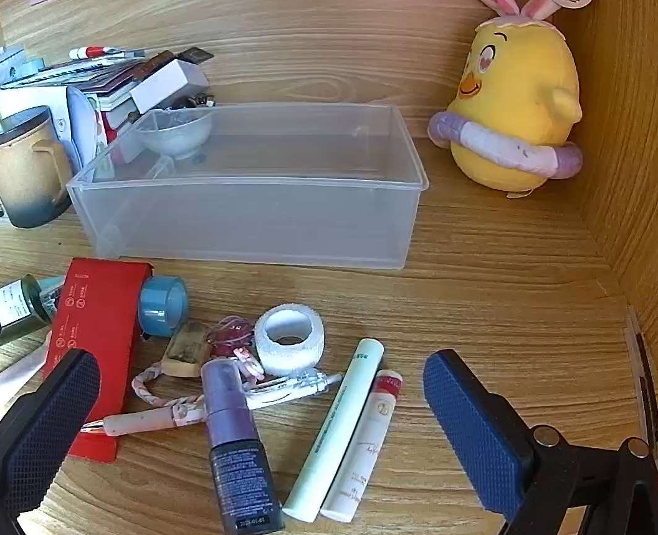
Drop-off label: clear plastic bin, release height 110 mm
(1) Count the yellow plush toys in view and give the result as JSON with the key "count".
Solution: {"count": 1}
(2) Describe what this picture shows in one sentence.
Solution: A two-fingered gripper reaches over a wooden surface scattered with small items such as tubes, a bottle and tape, with a clear plastic bin, a mug and a yellow chick plush behind them.
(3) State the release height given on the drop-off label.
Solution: 110 mm
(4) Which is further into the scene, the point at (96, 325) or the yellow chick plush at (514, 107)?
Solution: The yellow chick plush.
